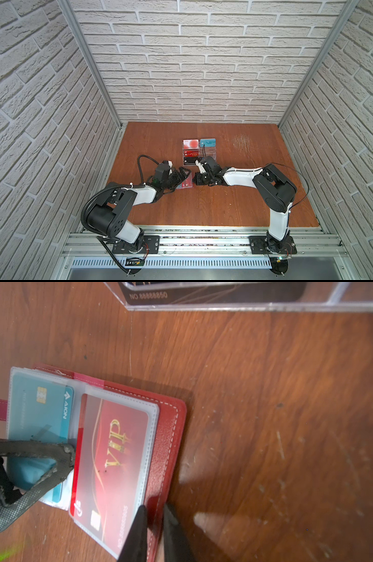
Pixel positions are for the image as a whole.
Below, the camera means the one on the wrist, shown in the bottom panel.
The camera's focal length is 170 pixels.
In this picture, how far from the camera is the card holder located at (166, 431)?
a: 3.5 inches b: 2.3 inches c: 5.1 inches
a
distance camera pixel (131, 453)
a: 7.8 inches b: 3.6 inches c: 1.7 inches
b
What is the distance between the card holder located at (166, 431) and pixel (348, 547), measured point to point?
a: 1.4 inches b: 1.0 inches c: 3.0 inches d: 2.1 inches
c
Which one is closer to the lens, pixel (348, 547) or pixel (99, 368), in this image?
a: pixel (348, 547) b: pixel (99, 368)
a
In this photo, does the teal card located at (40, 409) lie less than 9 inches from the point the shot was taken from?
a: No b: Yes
b
